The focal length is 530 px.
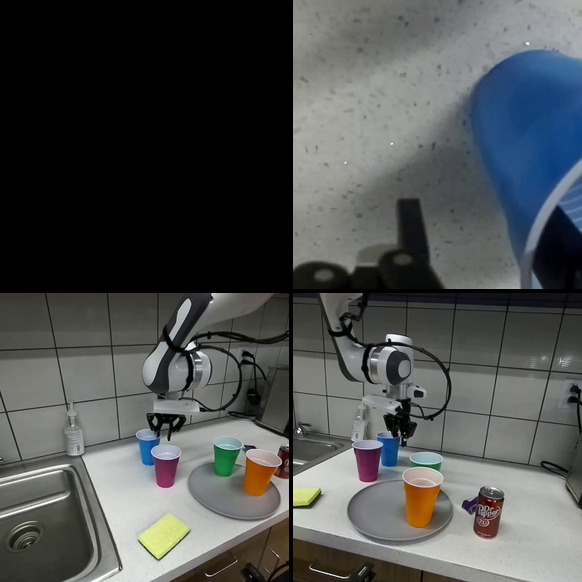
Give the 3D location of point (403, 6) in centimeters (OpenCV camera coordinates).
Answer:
(-1.5, -5.9, 23.0)

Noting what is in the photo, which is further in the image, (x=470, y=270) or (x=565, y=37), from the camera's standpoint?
(x=470, y=270)

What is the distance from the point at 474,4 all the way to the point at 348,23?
5.5 centimetres

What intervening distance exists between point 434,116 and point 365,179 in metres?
0.047

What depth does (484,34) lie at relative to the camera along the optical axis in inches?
9.56

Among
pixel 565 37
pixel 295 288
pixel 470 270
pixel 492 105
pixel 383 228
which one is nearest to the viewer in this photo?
pixel 295 288

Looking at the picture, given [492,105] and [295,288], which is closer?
[295,288]

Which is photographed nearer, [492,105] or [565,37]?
[492,105]

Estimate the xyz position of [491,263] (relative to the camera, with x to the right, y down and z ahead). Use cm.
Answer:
(3.0, 6.7, 30.1)

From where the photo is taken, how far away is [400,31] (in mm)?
234

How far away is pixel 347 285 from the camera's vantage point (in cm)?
11.7

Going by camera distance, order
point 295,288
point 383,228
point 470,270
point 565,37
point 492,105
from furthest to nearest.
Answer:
point 470,270
point 383,228
point 565,37
point 492,105
point 295,288

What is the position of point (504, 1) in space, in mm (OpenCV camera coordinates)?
(28, -62, 238)

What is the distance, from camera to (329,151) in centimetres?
25.2

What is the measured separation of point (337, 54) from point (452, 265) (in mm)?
135

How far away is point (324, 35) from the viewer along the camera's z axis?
228 millimetres

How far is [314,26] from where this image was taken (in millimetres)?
226

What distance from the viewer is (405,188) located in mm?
268

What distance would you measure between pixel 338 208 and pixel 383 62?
7.9cm

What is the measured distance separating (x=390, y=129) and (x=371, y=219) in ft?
0.168

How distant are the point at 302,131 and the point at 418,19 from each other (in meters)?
0.073

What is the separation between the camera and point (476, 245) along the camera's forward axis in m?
0.294

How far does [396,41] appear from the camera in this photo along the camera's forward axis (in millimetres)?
236
